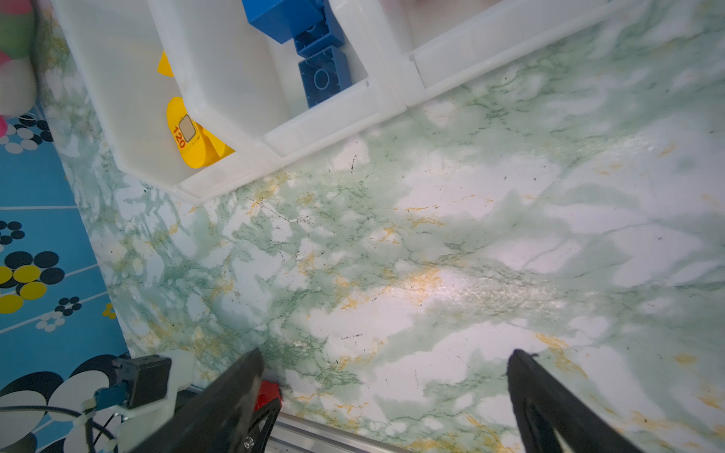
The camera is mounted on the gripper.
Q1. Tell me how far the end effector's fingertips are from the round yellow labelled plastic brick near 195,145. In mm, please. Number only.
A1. 258

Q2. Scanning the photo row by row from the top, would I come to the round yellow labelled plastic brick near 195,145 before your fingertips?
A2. yes

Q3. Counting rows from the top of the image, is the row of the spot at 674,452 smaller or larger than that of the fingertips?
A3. larger

